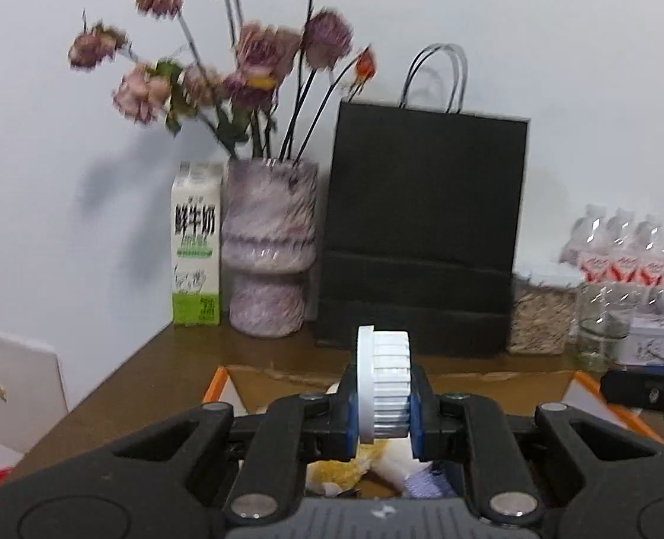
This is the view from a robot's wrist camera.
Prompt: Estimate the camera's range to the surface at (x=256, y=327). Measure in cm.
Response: 62.0 centimetres

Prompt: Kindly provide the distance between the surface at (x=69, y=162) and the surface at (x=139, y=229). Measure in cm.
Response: 21.0 centimetres

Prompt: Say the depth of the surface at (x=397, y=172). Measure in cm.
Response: 55.9 centimetres

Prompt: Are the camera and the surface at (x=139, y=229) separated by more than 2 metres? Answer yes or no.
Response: No

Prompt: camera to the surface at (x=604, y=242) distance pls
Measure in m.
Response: 0.614 metres

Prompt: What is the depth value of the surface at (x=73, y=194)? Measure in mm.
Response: 733 millimetres

